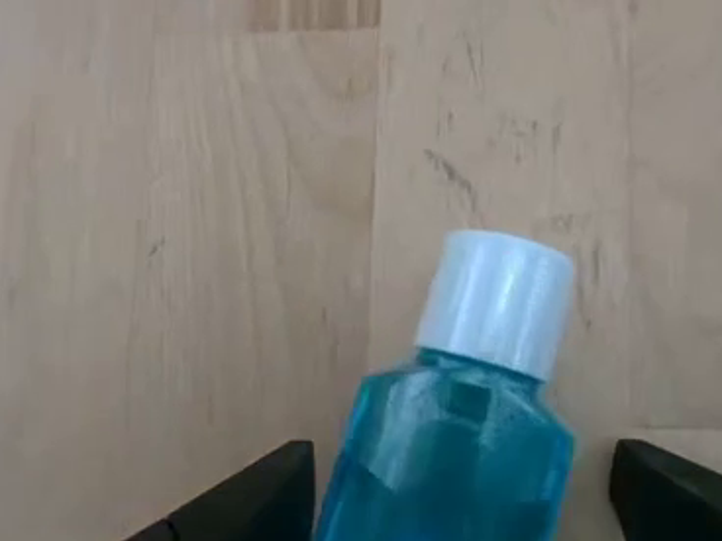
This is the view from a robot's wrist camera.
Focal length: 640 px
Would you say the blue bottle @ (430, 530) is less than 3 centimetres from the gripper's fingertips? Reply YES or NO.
YES
